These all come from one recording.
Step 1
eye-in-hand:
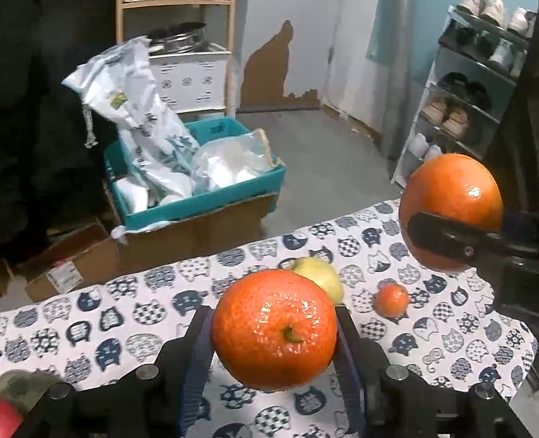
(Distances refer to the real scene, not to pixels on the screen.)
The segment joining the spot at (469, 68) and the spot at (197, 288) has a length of 1.307 metres.
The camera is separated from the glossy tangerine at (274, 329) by 0.092 metres.
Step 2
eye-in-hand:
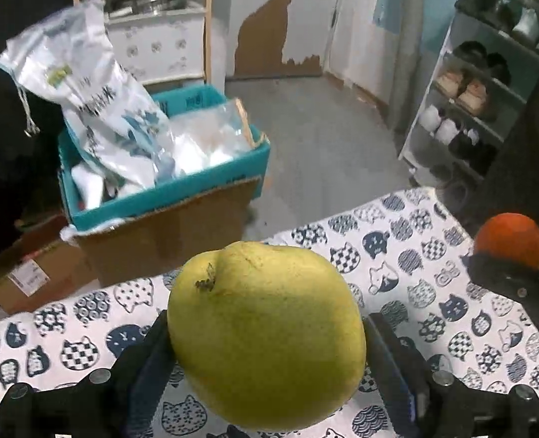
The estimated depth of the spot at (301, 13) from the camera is 1.425 metres.
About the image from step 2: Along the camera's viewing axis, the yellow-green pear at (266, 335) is 0.079 metres out.
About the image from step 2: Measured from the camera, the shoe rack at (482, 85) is 0.802 metres away.
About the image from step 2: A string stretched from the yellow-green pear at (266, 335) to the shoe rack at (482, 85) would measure 1.145 metres.
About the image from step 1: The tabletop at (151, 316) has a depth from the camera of 0.343 metres.
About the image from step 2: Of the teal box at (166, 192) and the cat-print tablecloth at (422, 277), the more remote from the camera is the teal box.
